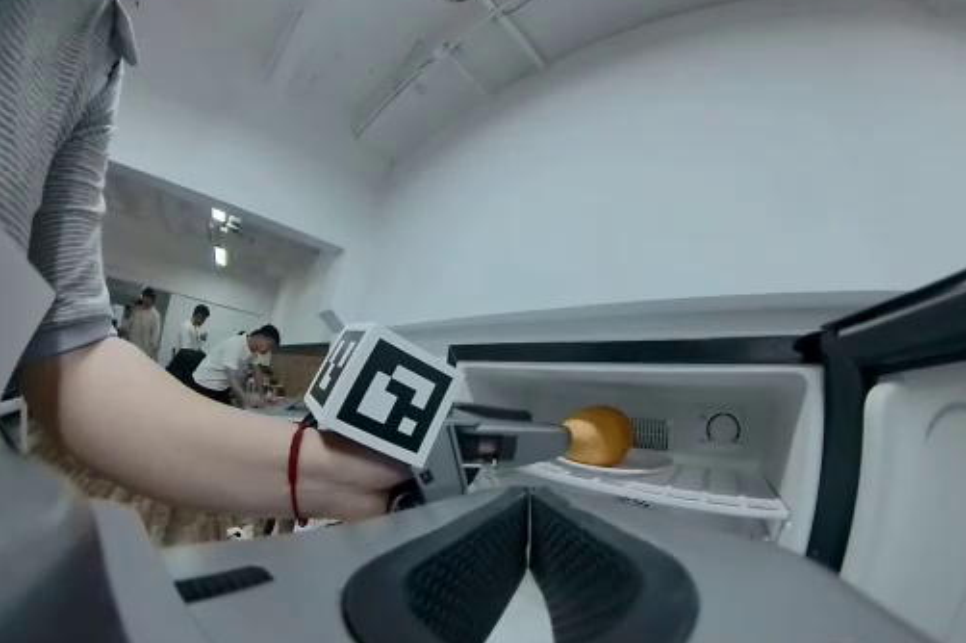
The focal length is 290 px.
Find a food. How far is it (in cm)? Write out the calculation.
Position in the image: (601, 434)
Edges: (598, 407), (598, 466)
Span in pixels = 466 - 407 = 59 px
Real span ≈ 6.5 cm
Distance from the camera = focal length × real span / span in pixels = 290 × 6.5 / 59 = 31.9 cm
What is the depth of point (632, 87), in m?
1.102
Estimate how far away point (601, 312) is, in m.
1.096
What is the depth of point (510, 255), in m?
1.367
